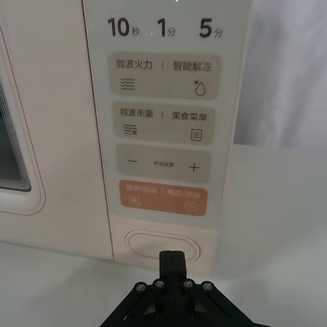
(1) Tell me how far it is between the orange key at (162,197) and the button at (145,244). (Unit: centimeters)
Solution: 4.9 centimeters.
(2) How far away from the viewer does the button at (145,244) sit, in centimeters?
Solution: 20.7 centimeters.
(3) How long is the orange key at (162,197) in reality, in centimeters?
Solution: 5.9 centimeters.
